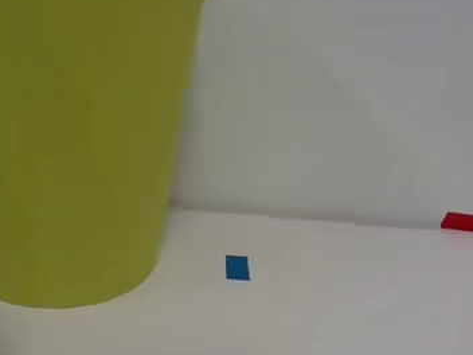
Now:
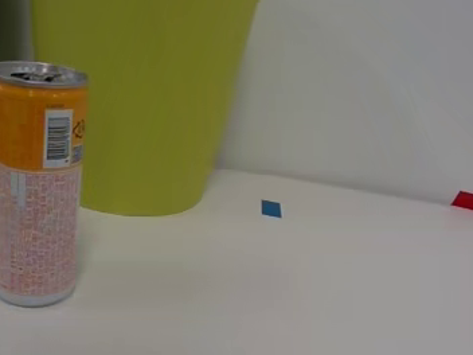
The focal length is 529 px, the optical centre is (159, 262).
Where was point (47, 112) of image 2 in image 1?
out of view
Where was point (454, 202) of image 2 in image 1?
[443, 224]
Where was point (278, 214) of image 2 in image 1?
[245, 275]
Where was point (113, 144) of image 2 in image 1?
[34, 232]
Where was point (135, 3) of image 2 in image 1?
[33, 64]
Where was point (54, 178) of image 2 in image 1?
out of view
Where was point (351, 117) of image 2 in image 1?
[322, 140]
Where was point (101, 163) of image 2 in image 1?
[23, 254]
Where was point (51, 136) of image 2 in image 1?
out of view
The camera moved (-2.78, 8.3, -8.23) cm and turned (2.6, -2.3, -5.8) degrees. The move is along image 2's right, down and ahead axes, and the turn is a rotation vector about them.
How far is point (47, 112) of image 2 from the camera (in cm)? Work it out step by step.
Same point in image 1: out of view, so can't triangulate
Depth ≈ 25.9 cm
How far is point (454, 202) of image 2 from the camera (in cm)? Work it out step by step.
Same point in image 1: (443, 224)
Lens distortion: small
With the camera's turn undone = (443, 224) rotated by (-2.6, 2.3, 5.8) degrees = (472, 278)
Disparity in y = 278 − 202 = 76 px
Pixels from centre = 278 − 262 = 16 px
Depth = (focal length × move down − pixels from centre × move ahead) ÷ disparity = (529 × 8.3 − 16 × (-8.23)) ÷ 76 = (4390.7 − (-131.68)) ÷ 76 = 4522.38 ÷ 76 = 59.5 cm
